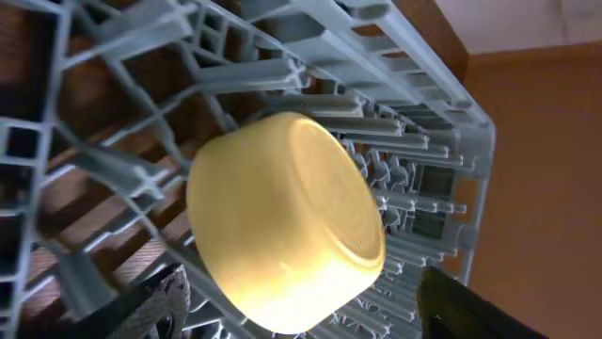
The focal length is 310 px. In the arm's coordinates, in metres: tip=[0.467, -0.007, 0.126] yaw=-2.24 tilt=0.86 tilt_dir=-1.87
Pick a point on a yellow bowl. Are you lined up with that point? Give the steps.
Yellow bowl: pixel (287, 221)
Spot straight below the gripper: (211, 239)
Gap right in the image ~ 0.021 m
Gap up in the image ~ 0.009 m
Image right, in the arm's axes = (cos(yaw), sin(yaw)) = (cos(-2.24), sin(-2.24)) = (-0.620, -0.784)
Image up, in the arm's axes = (-sin(yaw), cos(yaw)) = (0.784, -0.620)
Move = gap right * image right + gap up * image up = 0.021 * (-0.620, -0.784) + 0.009 * (0.784, -0.620) = (-0.006, -0.022) m
Target = tip + move = (0.467, -0.007) + (-0.006, -0.022) = (0.461, -0.029) m
Distance to move = sqrt((-0.006)**2 + (-0.022)**2) = 0.023 m
Lined up (within 0.02 m)? 0.023 >= 0.02, so no
